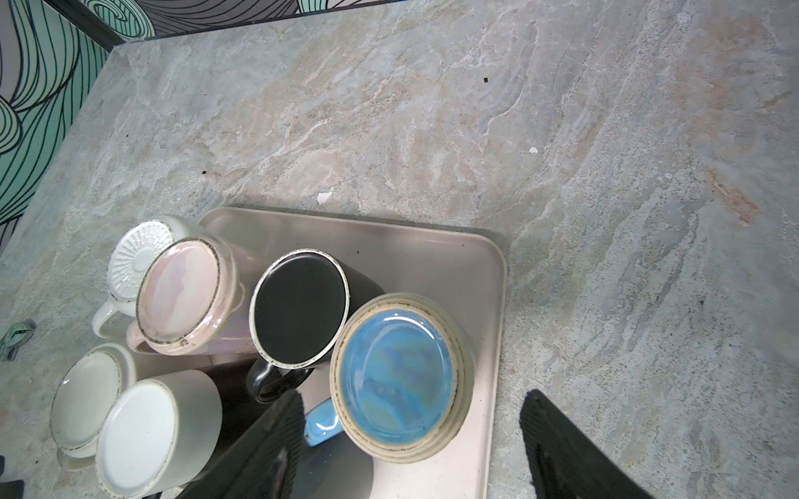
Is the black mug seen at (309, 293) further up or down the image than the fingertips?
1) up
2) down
1) up
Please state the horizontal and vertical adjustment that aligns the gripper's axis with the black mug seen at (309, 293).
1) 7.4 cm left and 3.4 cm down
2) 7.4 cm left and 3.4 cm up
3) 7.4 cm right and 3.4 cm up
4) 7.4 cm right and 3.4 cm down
1) 7.4 cm left and 3.4 cm down
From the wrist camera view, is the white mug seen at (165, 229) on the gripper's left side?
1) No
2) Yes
2) Yes
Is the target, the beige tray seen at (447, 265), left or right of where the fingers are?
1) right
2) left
1) right
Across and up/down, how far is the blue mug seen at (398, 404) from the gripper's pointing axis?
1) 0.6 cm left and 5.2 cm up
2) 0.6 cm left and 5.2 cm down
2) 0.6 cm left and 5.2 cm down
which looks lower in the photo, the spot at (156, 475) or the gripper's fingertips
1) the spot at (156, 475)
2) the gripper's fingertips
1) the spot at (156, 475)
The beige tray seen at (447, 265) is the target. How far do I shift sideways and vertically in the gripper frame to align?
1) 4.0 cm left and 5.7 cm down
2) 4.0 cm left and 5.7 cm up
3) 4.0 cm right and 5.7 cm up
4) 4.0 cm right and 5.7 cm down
4) 4.0 cm right and 5.7 cm down
